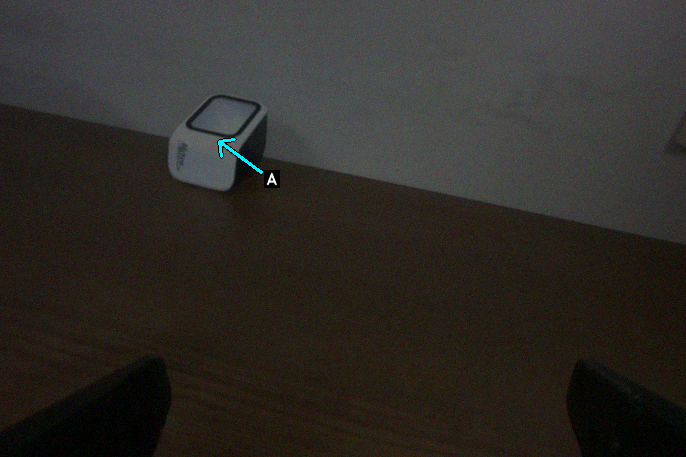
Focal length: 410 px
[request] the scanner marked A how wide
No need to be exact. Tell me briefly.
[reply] Probably around 0.11 meters.
